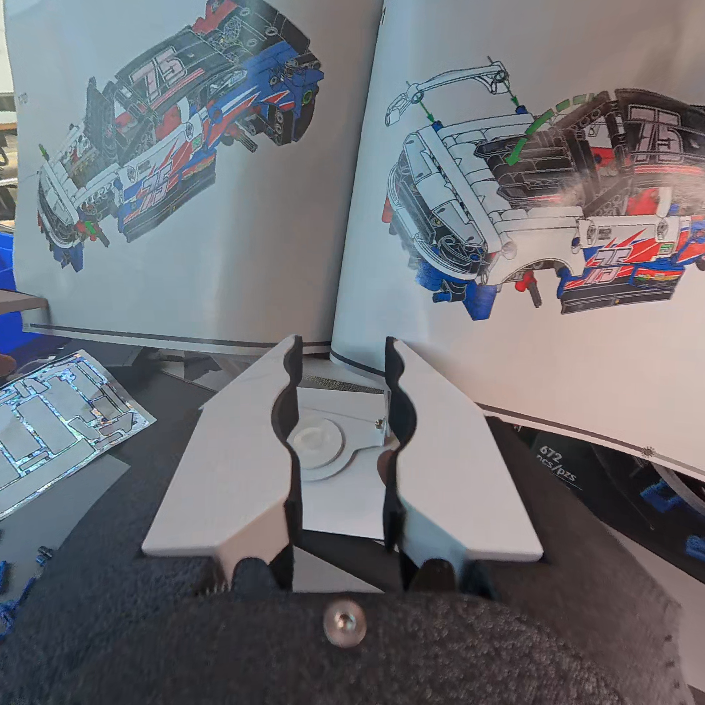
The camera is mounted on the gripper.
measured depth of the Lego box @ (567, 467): 29.3 centimetres.
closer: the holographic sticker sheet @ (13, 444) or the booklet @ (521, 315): The booklet.
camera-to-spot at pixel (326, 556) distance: 27.1 centimetres.
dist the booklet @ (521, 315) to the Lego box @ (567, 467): 21.5 centimetres.
